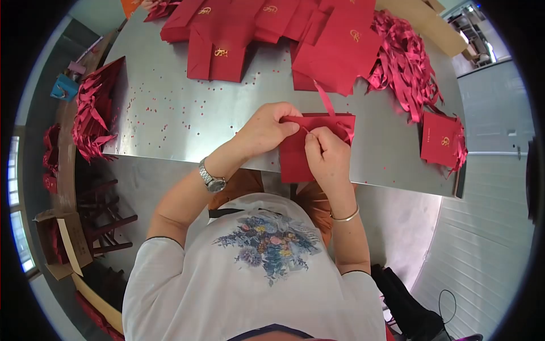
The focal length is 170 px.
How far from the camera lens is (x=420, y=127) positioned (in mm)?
359

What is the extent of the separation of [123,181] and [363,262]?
1713mm

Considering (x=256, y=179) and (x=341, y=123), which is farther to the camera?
(x=256, y=179)

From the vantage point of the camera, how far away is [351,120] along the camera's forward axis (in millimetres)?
283

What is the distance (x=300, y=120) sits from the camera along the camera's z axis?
271 mm

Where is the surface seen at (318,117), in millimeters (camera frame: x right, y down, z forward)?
(72, -105, 275)

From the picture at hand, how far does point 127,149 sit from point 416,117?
2.536ft

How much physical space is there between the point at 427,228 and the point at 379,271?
2.678 feet

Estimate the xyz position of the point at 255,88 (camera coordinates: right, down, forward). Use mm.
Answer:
(-42, -196, 339)

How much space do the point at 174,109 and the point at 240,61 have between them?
0.613 ft

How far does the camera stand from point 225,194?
485 mm

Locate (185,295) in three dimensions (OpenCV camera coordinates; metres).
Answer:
(-0.103, 0.133, 0.147)

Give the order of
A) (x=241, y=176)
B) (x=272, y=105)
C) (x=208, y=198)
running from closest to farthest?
(x=272, y=105) < (x=208, y=198) < (x=241, y=176)

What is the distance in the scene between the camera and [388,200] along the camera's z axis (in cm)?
115.1

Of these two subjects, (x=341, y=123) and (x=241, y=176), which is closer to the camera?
(x=341, y=123)

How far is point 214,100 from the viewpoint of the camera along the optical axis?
1.103 feet

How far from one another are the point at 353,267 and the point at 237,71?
1.559 feet

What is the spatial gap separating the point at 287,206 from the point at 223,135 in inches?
8.94

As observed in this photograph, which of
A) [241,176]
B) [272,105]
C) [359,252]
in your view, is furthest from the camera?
[241,176]

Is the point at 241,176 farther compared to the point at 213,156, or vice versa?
the point at 241,176

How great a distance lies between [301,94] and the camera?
14.35 inches

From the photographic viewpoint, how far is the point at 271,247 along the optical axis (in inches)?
10.69

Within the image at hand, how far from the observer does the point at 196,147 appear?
0.343 metres
